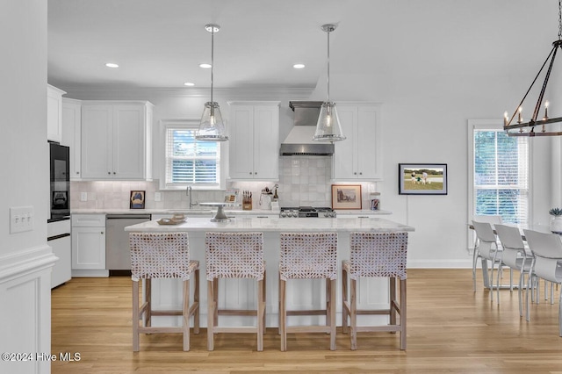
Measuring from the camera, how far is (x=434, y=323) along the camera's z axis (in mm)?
3471

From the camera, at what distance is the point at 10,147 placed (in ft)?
5.37

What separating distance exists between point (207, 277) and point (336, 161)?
129 inches

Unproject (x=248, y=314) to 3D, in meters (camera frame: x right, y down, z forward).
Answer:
(-0.27, 1.09, 3.15)

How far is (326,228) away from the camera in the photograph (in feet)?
9.86

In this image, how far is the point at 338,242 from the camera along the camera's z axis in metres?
3.33

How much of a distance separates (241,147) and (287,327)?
3.20 meters

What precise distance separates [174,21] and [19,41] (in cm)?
185

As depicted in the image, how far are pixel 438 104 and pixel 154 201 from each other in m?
4.77

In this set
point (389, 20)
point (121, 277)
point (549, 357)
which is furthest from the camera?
point (121, 277)

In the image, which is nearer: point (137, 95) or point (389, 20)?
point (389, 20)

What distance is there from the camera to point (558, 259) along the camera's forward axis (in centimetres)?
322

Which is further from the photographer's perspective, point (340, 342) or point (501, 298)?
point (501, 298)

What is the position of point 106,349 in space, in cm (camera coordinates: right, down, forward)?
(-138, 129, 293)

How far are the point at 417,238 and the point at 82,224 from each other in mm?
5016

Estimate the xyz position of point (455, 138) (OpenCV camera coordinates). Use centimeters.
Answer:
(279, -78, 590)

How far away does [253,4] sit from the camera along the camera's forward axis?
304cm

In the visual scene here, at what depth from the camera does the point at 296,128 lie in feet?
18.0

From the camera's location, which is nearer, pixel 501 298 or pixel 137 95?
pixel 501 298

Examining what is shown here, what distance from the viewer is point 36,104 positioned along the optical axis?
180 centimetres

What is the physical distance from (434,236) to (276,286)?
359cm

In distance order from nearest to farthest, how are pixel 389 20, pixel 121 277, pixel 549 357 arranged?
pixel 549 357
pixel 389 20
pixel 121 277

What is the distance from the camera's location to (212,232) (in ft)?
9.72
